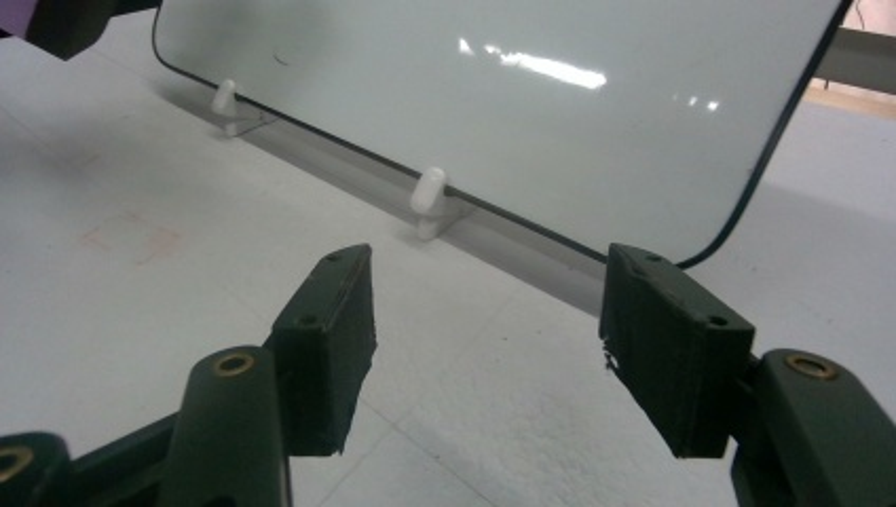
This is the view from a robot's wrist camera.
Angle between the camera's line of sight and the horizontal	43°
